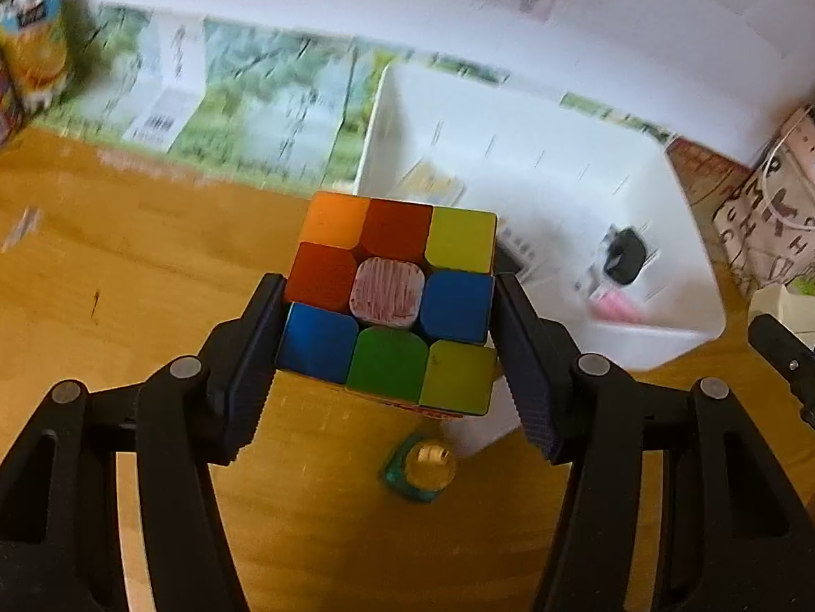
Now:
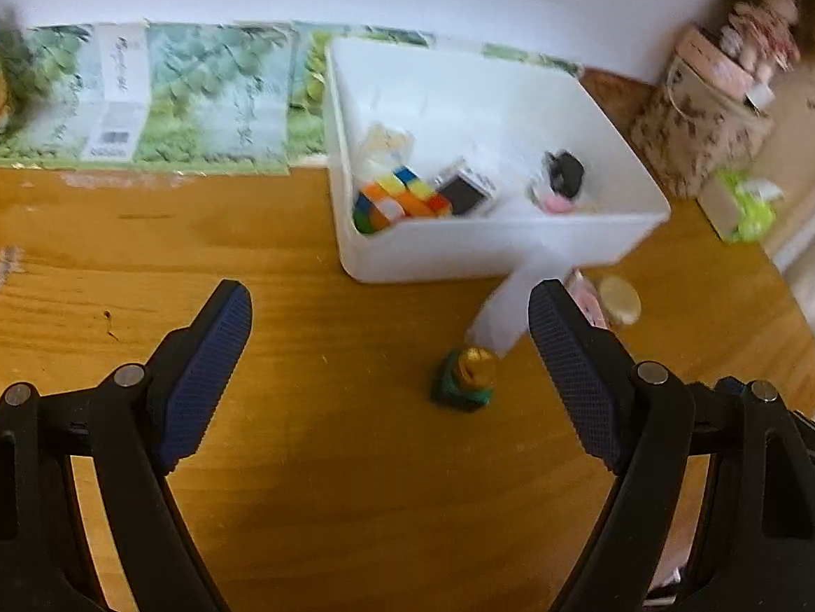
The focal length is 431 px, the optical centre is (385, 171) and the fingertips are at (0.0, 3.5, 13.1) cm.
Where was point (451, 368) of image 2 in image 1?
[404, 456]
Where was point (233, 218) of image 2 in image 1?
[241, 231]
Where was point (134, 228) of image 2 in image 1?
[147, 219]
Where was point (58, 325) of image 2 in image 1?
[51, 292]
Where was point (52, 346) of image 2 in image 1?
[41, 309]
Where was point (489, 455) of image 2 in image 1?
[424, 549]
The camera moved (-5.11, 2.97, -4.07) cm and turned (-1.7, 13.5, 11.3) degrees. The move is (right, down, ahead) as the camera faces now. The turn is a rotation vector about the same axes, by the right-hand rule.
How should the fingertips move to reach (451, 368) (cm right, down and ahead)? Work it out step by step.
Same point in image 1: (404, 456)
Lens distortion: large, but it mostly cancels out here
Without the rotation = (404, 456) rotated by (1.7, -13.5, -11.3) degrees = (357, 439)
Disparity in x = 357 - 451 = -94 px
Pixels from centre = 357 - 385 = -28 px
Depth = (focal length · move right - pixels from centre · move ahead) / disparity = (431 · (-5.11) - (-28) · (-4.07)) / (-94) = (-2202.41 - 113.96) / (-94) = -2316.37 / (-94) = 24.6 cm
Right of the camera ≈ 4.1 cm
Down from the camera ≈ 12.3 cm
From the fingertips = (right, down, depth) - fingertips = (4.1, 12.3, 24.6) - (0.0, 3.5, 13.1) = (4.1, 8.8, 11.5) cm
Is that point where the fingertips would close? no
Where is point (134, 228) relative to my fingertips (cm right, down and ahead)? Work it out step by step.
Same point in image 1: (147, 219)
Lens distortion: large, but it mostly cancels out here
Without the rotation = (147, 219) rotated by (1.7, -13.5, -11.3) degrees = (10, 278)
Disparity in x = 10 - 134 = -124 px
Pixels from centre = 10 - 385 = -375 px
Depth = (focal length · move right - pixels from centre · move ahead) / disparity = (431 · (-5.11) - (-375) · (-4.07)) / (-124) = (-2202.41 - 1526.25) / (-124) = -3728.66 / (-124) = 30.1 cm
Right of the camera ≈ -20.1 cm
Down from the camera ≈ 4.6 cm
From the fingertips = (right, down, depth) - fingertips = (-20.1, 4.6, 30.1) - (0.0, 3.5, 13.1) = (-20.1, 1.1, 17.0) cm
Is that point where the fingertips would close? no
